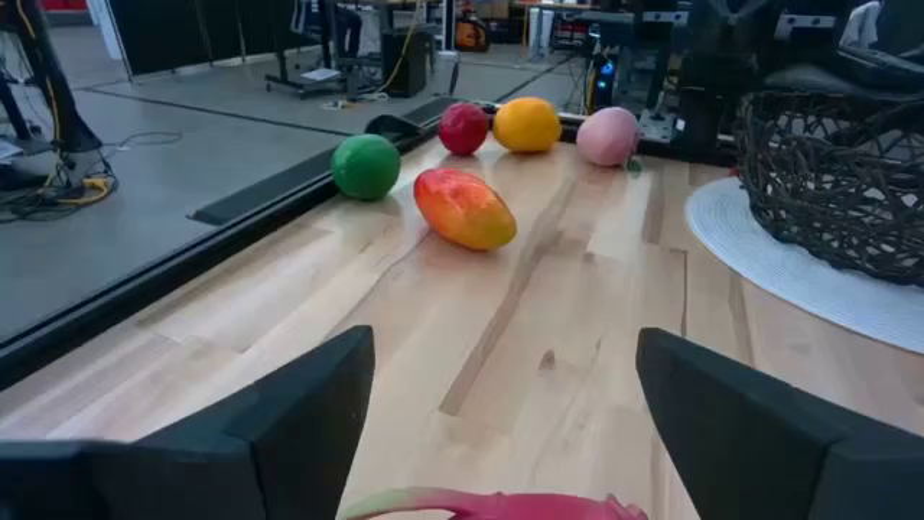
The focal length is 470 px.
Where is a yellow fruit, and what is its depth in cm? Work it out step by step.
Position in the image: (527, 124)
Edges: (494, 124), (559, 124)
Span in pixels = 559 - 494 = 65 px
Real span ≈ 8.9 cm
Depth = focal length · real span / span in pixels = 470 · 8.9 / 65 = 64.4 cm
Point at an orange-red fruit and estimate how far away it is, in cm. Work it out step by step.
Position in the image: (464, 208)
Edges: (439, 234), (487, 186)
Span in pixels = √((487 - 439)² + (234 - 186)²) = 68 px
Real span ≈ 6.0 cm
Depth = focal length · real span / span in pixels = 470 · 6.0 / 68 = 41.5 cm
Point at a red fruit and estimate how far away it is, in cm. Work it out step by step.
Position in the image: (464, 123)
Edges: (464, 103), (464, 155)
Span in pixels = 155 - 103 = 52 px
Real span ≈ 6.7 cm
Depth = focal length · real span / span in pixels = 470 · 6.7 / 52 = 60.6 cm
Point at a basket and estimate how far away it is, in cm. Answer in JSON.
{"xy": [829, 146], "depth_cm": 37.8}
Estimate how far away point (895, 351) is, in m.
0.33
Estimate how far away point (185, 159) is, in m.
2.57
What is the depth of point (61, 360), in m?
0.30
